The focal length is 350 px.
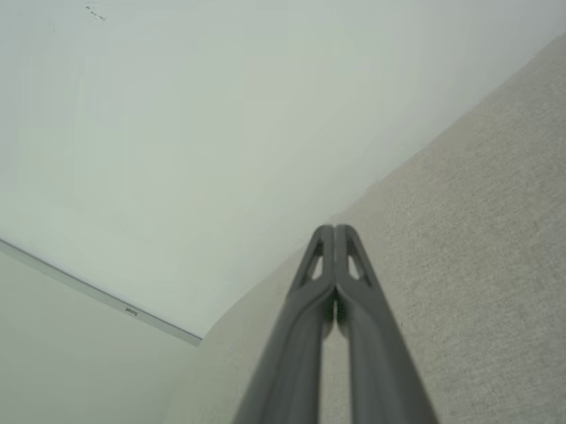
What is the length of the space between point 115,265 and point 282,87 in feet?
2.521

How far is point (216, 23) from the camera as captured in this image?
0.591 m

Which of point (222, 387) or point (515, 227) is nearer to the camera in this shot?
point (515, 227)

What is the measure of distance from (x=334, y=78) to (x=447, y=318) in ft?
1.568

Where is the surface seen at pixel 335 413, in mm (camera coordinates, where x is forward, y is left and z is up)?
(273, -42, -164)

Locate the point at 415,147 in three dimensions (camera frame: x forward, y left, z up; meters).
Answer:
(0.628, -0.252, 0.124)

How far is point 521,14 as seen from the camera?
0.460 metres

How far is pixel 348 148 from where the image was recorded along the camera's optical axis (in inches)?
26.19

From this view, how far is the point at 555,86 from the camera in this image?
0.273 metres

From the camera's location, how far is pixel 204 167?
778 millimetres

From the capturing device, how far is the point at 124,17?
62.6 cm

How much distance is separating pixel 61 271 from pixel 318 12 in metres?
1.102

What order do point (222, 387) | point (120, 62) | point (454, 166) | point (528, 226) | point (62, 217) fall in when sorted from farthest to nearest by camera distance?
point (62, 217) → point (120, 62) → point (222, 387) → point (454, 166) → point (528, 226)

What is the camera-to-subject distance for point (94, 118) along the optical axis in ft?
2.524

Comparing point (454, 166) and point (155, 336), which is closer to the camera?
point (454, 166)

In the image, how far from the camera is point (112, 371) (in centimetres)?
116.5

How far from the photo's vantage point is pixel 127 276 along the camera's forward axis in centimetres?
110.1

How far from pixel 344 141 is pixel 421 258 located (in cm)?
40.8

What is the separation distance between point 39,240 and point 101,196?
0.344 meters

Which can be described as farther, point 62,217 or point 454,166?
point 62,217

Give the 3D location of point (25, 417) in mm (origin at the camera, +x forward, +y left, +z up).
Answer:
(1016, 715, -573)

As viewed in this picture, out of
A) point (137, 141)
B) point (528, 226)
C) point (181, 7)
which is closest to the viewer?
point (528, 226)

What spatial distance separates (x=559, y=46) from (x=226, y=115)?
21.28 inches
